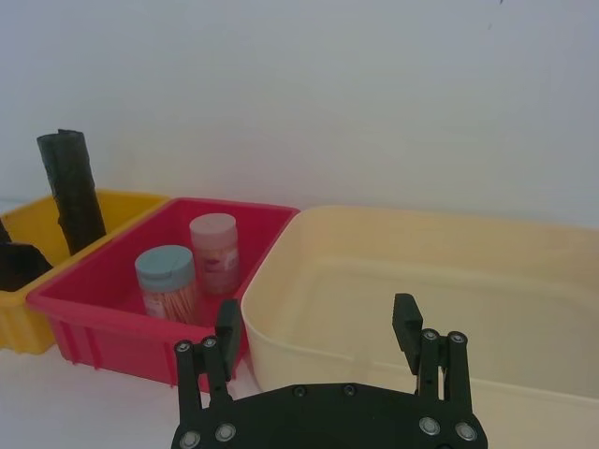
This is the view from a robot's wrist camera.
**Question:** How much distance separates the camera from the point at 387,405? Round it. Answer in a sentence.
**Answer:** From the lens, the point at 387,405 is about 11 cm away.

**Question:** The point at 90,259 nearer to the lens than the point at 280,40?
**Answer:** yes

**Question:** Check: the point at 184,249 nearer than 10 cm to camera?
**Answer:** no

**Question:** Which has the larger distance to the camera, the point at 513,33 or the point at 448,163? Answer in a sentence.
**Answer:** Of the point at 513,33 and the point at 448,163, the one farther from the camera is the point at 448,163.

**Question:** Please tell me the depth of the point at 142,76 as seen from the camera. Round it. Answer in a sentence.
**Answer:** The distance from the camera to the point at 142,76 is 50 cm.

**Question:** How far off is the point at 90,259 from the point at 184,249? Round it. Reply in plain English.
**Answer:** Straight-line distance, the point at 184,249 to the point at 90,259: 10 cm.

